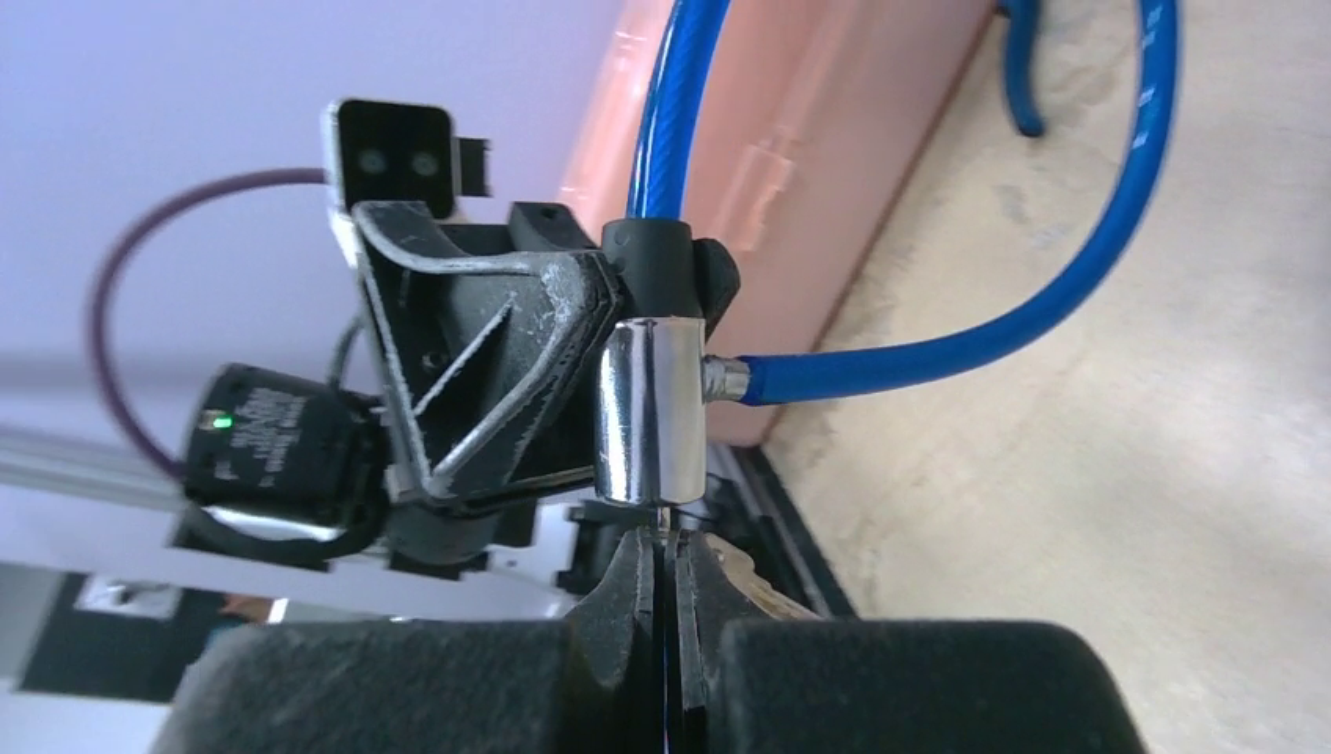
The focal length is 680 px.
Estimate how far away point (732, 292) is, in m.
0.15
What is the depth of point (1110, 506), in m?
0.30
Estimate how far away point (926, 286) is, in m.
0.46
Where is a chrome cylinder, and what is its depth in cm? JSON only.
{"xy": [649, 373], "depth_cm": 13.5}
